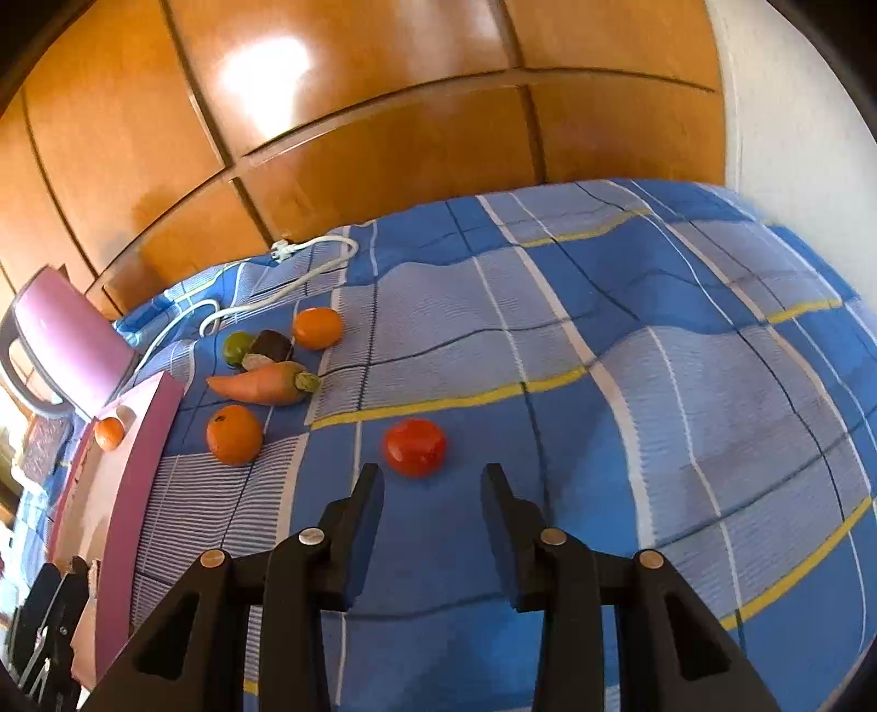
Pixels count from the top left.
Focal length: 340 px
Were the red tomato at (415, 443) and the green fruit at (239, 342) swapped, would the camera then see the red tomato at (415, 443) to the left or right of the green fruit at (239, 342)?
Left.
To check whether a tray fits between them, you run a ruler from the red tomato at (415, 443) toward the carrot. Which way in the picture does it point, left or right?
Left.
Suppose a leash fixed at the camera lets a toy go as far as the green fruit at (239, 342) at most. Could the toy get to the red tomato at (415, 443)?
Yes.
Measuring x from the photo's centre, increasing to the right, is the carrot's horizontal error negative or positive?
Negative.
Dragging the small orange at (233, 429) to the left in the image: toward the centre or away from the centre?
Away from the centre.
